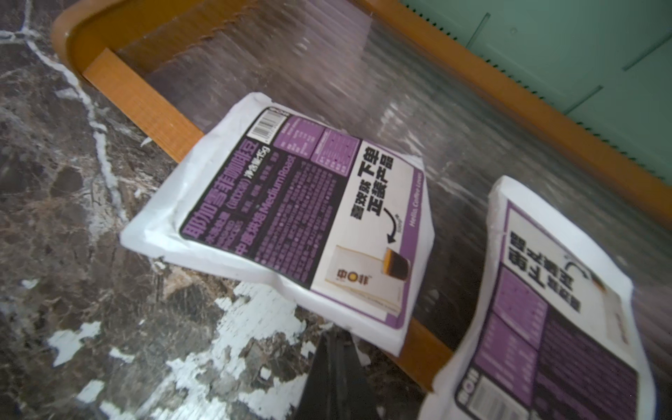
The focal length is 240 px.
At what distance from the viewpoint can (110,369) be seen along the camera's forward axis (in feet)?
0.36

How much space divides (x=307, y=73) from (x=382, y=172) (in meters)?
0.10

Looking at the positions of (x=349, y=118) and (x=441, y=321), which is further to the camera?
(x=349, y=118)

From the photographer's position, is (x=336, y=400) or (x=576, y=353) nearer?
(x=336, y=400)

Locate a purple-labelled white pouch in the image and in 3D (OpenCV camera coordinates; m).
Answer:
[291, 218], at (-0.018, 0.003, 0.100)

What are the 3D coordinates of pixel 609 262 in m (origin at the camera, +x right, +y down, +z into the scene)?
(0.140, 0.024, 0.118)

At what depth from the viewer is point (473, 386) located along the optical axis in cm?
8.3

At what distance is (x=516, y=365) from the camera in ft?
0.29

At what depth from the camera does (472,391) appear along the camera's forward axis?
0.08m

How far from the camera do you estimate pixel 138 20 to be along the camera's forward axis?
131mm

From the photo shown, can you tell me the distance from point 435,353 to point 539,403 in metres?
0.04

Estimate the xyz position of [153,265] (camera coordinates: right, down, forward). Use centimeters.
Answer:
(-9.6, 2.7, 12.6)

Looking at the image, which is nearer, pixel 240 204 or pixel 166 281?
pixel 240 204

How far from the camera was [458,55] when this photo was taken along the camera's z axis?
0.577 feet

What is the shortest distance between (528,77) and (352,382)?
21.2 centimetres

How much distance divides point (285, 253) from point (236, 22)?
6.75 inches

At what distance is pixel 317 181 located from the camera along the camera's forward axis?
0.11 meters

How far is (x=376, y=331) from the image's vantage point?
0.09m
